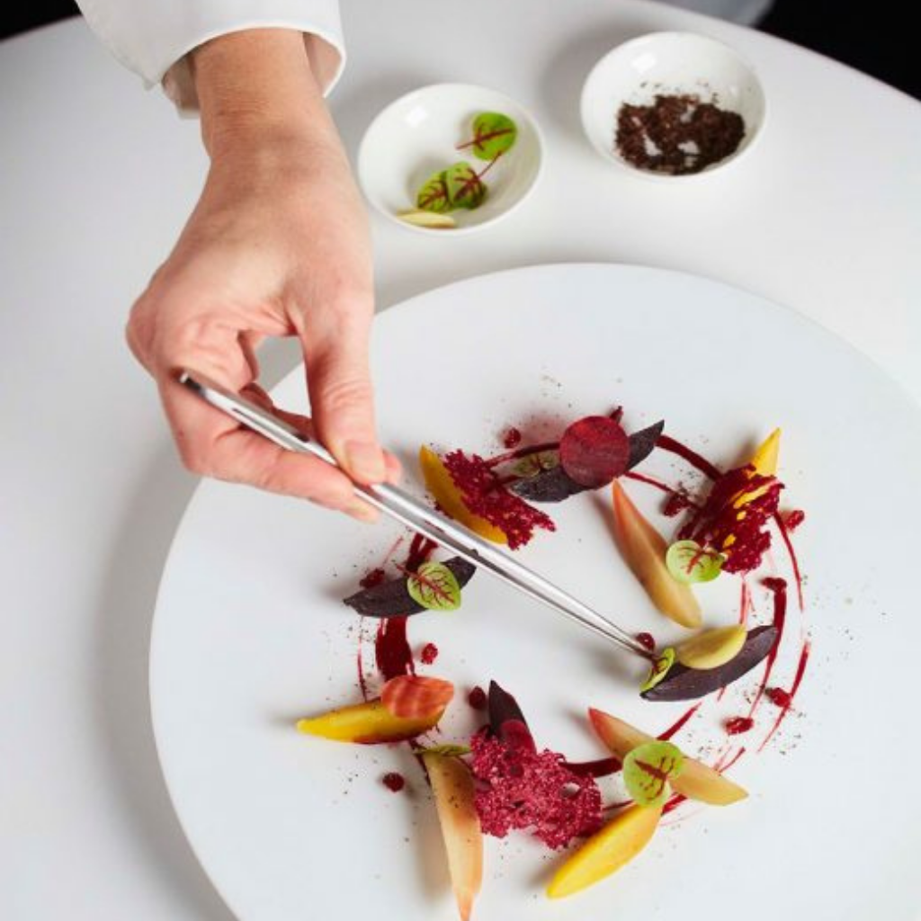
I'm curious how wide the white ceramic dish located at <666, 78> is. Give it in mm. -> 76mm
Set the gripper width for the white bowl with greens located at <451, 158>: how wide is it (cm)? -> 7.9cm
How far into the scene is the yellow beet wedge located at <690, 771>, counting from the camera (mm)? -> 662mm
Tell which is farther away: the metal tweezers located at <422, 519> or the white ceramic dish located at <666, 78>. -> the white ceramic dish
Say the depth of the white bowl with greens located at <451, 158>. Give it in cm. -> 77.5cm
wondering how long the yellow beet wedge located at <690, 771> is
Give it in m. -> 0.062m
